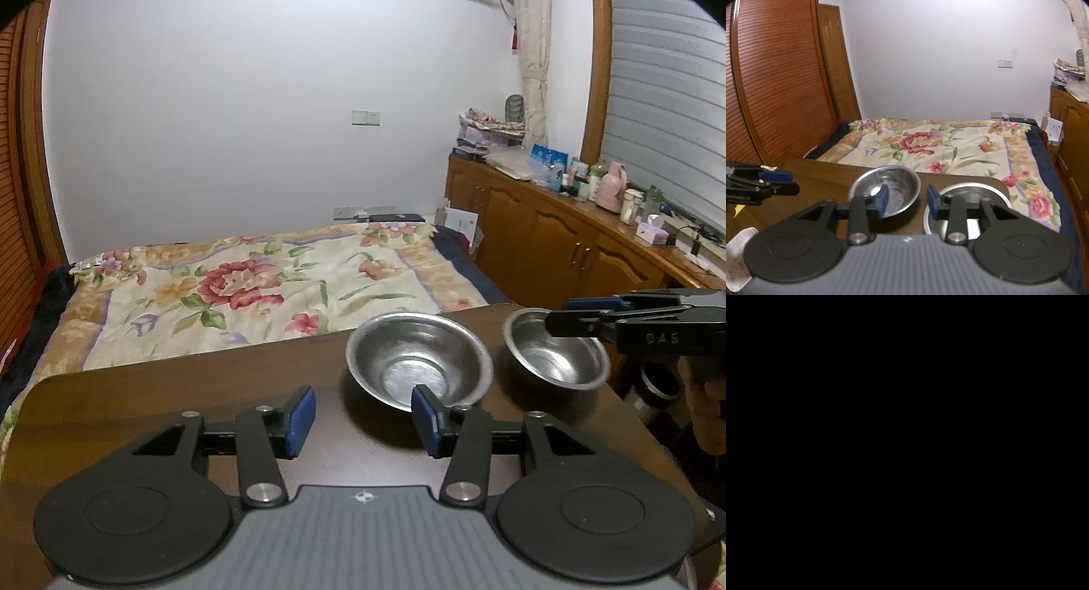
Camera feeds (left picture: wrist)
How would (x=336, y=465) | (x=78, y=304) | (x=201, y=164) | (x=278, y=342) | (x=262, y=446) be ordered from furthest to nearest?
(x=201, y=164)
(x=78, y=304)
(x=278, y=342)
(x=336, y=465)
(x=262, y=446)

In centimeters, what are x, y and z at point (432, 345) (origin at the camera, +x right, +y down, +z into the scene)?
(6.8, 3.3, 35.0)

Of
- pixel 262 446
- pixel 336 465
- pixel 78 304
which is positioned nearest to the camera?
pixel 262 446

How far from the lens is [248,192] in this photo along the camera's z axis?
1802 millimetres

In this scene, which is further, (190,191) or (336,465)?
(190,191)

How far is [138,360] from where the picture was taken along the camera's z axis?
665 mm

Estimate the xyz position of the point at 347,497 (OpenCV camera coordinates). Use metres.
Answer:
(-0.004, 0.036, 0.060)

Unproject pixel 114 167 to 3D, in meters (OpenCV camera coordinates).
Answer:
(-1.459, -0.848, 1.401)

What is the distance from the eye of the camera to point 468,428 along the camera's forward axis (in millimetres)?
89

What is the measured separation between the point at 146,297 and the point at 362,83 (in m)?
1.631

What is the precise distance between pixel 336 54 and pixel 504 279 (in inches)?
63.43

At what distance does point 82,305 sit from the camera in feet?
2.466

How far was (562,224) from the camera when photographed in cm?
129.8

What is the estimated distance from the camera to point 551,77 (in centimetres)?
145.4

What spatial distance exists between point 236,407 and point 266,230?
185.9 centimetres

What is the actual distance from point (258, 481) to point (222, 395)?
268 mm

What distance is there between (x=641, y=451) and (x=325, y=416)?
1.117 feet

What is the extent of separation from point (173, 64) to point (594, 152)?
2353 mm

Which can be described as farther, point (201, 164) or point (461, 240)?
point (201, 164)

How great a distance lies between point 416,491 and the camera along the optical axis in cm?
6.1

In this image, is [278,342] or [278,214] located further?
[278,214]

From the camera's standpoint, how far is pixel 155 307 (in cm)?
84.5

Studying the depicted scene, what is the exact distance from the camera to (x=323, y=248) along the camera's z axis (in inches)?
47.16
